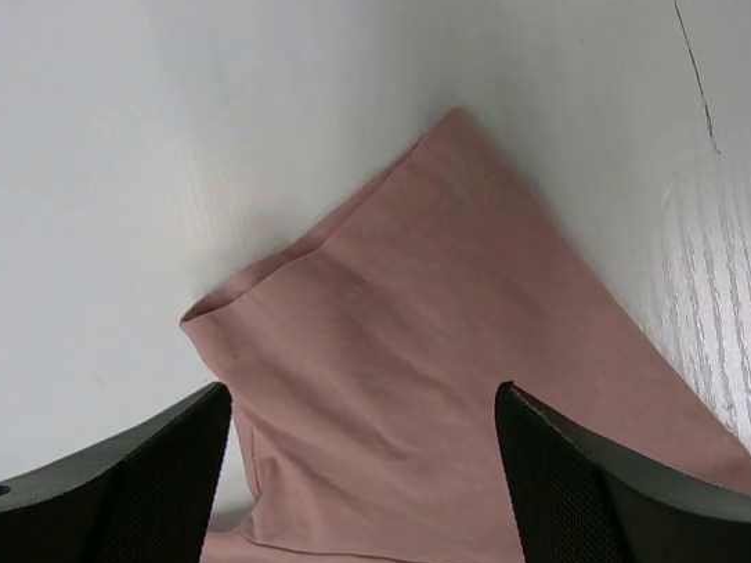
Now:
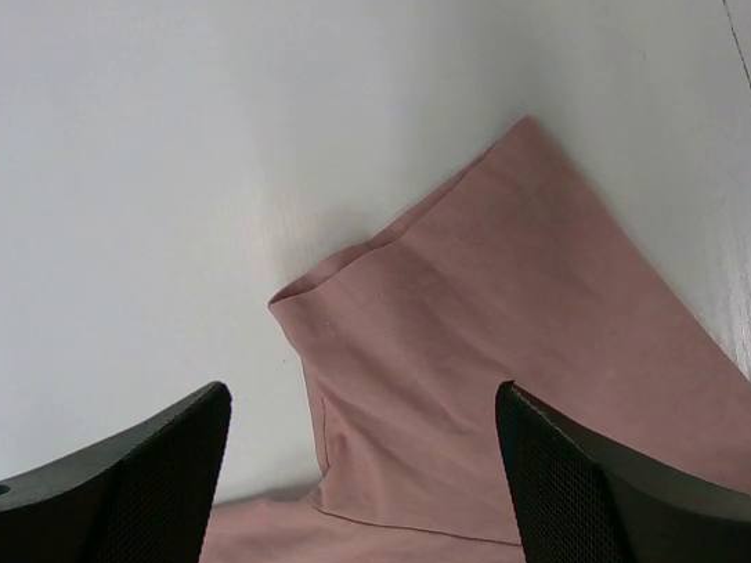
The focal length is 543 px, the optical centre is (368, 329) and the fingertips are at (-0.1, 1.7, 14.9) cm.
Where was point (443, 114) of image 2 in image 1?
[364, 105]
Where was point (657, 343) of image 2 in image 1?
[602, 358]
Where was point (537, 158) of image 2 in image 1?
[469, 155]
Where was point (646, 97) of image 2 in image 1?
[586, 87]
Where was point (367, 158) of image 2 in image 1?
[281, 155]
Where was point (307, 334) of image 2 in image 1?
[225, 354]
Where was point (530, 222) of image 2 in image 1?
[464, 226]
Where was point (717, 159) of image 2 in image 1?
[662, 156]
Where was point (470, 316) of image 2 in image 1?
[403, 331]
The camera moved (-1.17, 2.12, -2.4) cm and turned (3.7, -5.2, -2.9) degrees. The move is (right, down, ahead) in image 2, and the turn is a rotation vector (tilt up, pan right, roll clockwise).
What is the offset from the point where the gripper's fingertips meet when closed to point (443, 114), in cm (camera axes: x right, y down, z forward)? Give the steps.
Same point in image 1: (364, 105)
Lens distortion: small
Without the rotation = (364, 105) rotated by (-3.7, 5.2, 2.9) degrees = (423, 145)
Shift in y = 145 − 114 = 31 px
Pixels from centre = 145 − 329 = -184 px
Depth = (focal length × move down − pixels from centre × move ahead) / shift = (543 × 2.12 − (-184) × (-2.4)) / 31 = (1151.16 − 441.6) / 31 = 709.56 / 31 = 22.9 cm
Right of the camera = (x − centre x) × depth / focal length = (443 − 368) × 22.9 / 543 = 3.2 cm
Down from the camera = (y − centre y) × depth / focal length = (114 − 329) × 22.9 / 543 = -9.1 cm
Offset = (right, down, depth) − fingertips = (3.2, -9.1, 22.9) − (-0.1, 1.7, 14.9) = (3.3, -10.8, 8.0) cm
Would the fingertips close on that exact spot? no
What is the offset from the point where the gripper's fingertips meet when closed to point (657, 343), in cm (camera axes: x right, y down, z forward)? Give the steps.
Same point in image 1: (602, 358)
Lens distortion: small
Without the rotation = (602, 358) rotated by (-3.7, 5.2, 2.9) degrees = (662, 409)
Shift in y = 409 − 343 = 66 px
Pixels from centre = 409 − 329 = 80 px
Depth = (focal length × move down − pixels from centre × move ahead) / shift = (543 × 2.12 − 80 × (-2.4)) / 66 = (1151.16 − (-192)) / 66 = 1343.16 / 66 = 20.4 cm
Right of the camera = (x − centre x) × depth / focal length = (657 − 368) × 20.4 / 543 = 10.9 cm
Down from the camera = (y − centre y) × depth / focal length = (343 − 329) × 20.4 / 543 = 0.5 cm
Offset = (right, down, depth) − fingertips = (10.9, 0.5, 20.4) − (-0.1, 1.7, 14.9) = (11.0, -1.2, 5.5) cm
Would the fingertips close on that exact spot? no
